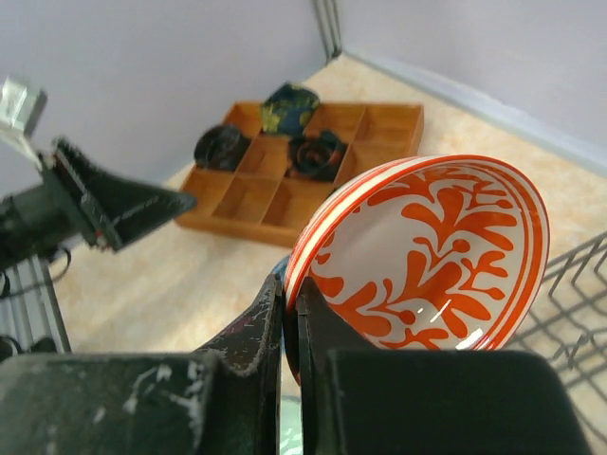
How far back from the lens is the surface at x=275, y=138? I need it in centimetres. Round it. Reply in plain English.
The camera sees the surface at x=275, y=138 at a depth of 61 centimetres.
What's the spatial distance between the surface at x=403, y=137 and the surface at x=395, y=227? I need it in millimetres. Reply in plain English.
The segment joining the surface at x=403, y=137 and the surface at x=395, y=227 has a length of 463 millimetres.
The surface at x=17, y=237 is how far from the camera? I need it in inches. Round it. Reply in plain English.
Looking through the camera, the surface at x=17, y=237 is about 12 inches away.
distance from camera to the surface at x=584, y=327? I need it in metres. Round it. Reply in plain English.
The surface at x=584, y=327 lies at roughly 0.38 metres from the camera.
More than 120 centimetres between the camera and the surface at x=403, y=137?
No.
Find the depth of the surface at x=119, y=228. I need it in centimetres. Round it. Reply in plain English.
Measured from the camera, the surface at x=119, y=228 is 32 centimetres away.
